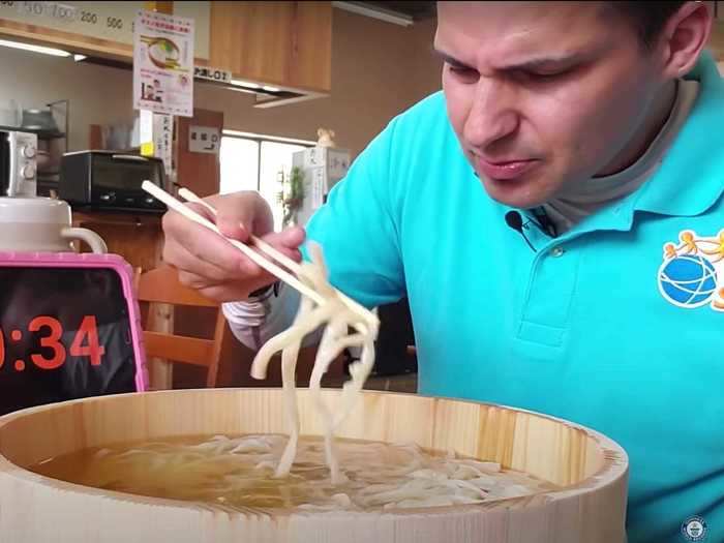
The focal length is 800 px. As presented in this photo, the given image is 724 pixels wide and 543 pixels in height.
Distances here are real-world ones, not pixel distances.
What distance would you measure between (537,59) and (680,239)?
17.9 inches

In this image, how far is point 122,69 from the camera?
409 cm

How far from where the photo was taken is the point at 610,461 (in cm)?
54

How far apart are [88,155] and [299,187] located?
120 cm

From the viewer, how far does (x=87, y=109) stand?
17.1 feet

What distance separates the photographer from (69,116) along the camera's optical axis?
17.4ft

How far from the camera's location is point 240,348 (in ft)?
5.41

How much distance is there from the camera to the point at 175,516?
0.41 m

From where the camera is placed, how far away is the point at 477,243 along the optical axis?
1064 millimetres

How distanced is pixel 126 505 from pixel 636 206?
706 millimetres

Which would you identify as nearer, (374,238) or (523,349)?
(523,349)

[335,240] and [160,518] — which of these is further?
[335,240]

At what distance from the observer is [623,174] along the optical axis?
0.94m

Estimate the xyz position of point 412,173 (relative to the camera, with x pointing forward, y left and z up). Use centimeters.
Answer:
(113, -7, 14)

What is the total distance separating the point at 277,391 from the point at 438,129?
489 mm

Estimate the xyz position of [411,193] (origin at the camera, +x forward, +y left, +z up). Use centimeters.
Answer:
(113, -7, 11)

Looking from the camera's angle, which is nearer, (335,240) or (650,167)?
(650,167)

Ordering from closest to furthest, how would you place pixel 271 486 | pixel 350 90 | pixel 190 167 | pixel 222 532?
pixel 222 532 < pixel 271 486 < pixel 190 167 < pixel 350 90

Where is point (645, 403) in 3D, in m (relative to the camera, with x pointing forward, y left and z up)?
(0.94, -0.33, -0.16)

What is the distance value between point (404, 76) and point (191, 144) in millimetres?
2333

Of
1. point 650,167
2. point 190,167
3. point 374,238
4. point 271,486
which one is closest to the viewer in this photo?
point 271,486

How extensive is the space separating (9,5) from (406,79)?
4945 mm

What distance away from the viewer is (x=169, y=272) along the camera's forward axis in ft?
5.72
